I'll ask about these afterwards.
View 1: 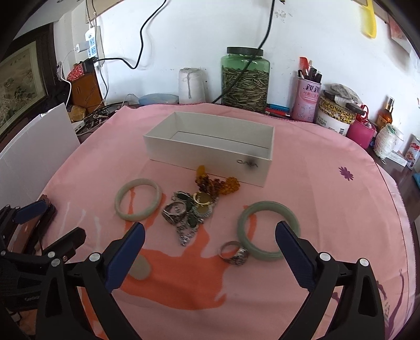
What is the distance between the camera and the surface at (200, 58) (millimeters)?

354 mm

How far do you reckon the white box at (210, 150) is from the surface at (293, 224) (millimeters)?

133 mm

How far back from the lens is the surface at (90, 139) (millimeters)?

300 mm

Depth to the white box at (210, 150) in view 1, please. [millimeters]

198 mm

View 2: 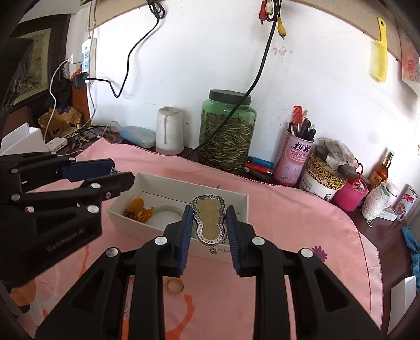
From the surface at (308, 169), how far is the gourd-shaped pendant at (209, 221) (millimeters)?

278 mm

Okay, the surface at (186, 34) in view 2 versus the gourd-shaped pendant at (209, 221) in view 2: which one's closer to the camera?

The gourd-shaped pendant at (209, 221) in view 2

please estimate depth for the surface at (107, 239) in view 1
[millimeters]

156 mm

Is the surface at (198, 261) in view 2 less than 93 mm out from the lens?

No

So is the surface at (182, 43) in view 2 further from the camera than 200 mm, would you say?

Yes

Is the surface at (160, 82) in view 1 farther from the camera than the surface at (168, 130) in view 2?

Yes

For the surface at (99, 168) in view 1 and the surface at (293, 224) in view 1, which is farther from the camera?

The surface at (99, 168) in view 1

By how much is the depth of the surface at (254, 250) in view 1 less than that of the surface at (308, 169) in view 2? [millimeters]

156 mm

